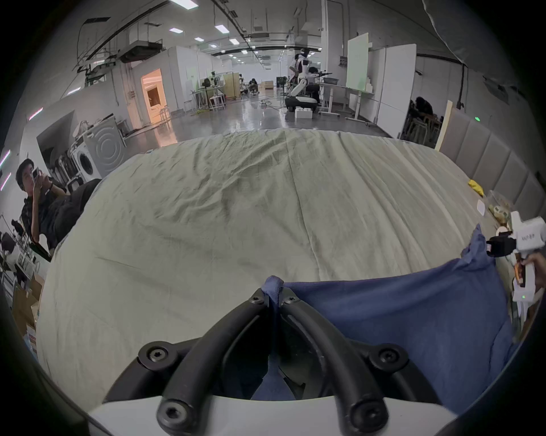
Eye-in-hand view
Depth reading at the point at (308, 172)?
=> 379mm.
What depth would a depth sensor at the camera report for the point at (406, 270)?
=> 192mm.
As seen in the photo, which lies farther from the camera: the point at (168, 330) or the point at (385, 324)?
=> The point at (168, 330).
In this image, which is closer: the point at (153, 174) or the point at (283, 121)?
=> The point at (153, 174).
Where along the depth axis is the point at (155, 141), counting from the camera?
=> 2758mm.
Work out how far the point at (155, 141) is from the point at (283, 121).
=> 2843mm.
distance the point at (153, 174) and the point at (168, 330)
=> 483mm.
